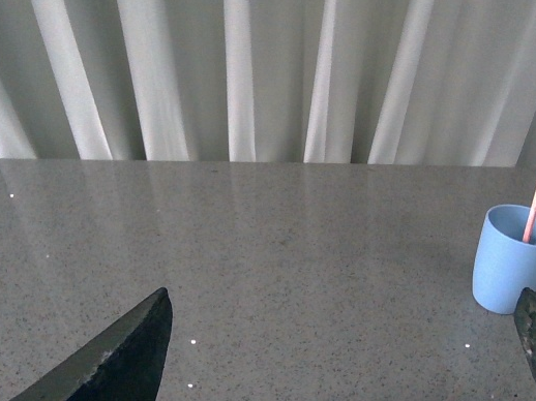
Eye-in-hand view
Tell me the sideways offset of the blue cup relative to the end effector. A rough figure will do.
From here, 195 millimeters right.
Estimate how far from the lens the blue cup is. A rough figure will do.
Approximately 400 millimeters.
